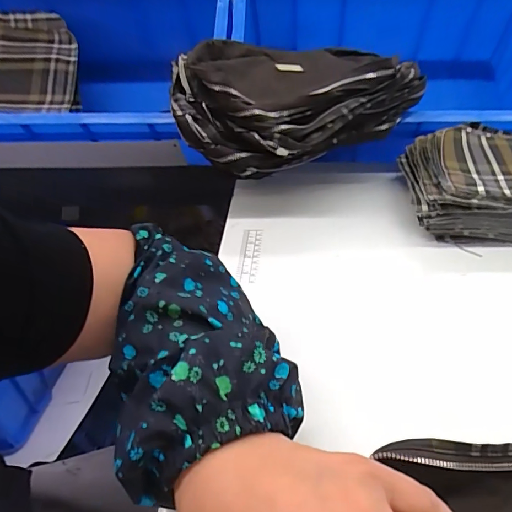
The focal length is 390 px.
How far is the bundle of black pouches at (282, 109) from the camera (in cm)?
51.8
